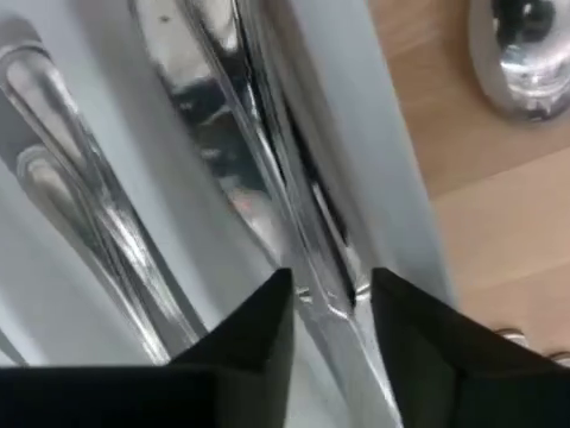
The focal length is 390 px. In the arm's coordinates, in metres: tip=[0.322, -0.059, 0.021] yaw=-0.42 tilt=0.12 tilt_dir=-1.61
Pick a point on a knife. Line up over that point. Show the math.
Knife: at (314, 255)
Spot straight below the gripper: (318, 238)
Gap right in the image ~ -0.001 m
Gap up in the image ~ -0.007 m
Image right, in the arm's axes = (cos(yaw), sin(yaw)) = (cos(-0.42), sin(-0.42)) = (0.913, -0.408)
Image up, in the arm's axes = (-sin(yaw), cos(yaw)) = (0.408, 0.913)
Move = gap right * image right + gap up * image up = -0.001 * (0.913, -0.408) + (-0.007) * (0.408, 0.913) = (-0.004, -0.006) m
Goal = tip + move = (0.322, -0.059) + (-0.004, -0.006) = (0.318, -0.065) m
Distance to move = sqrt((-0.004)**2 + (-0.006)**2) = 0.007 m
Lined up to begin with (within 0.02 m)? 0.007 < 0.02, so yes
